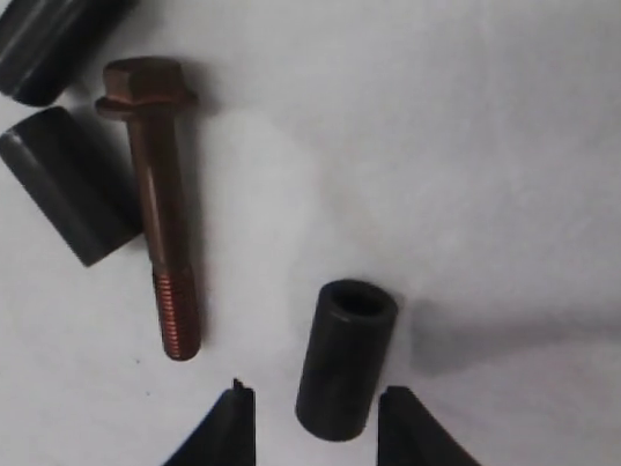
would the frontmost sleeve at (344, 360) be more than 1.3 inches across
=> no
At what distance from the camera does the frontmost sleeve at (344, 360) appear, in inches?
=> 5.0 inches
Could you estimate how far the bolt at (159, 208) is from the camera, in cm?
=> 13.3 centimeters
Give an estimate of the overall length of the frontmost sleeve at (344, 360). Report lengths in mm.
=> 39 millimeters
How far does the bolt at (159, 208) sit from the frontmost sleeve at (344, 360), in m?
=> 0.055 meters
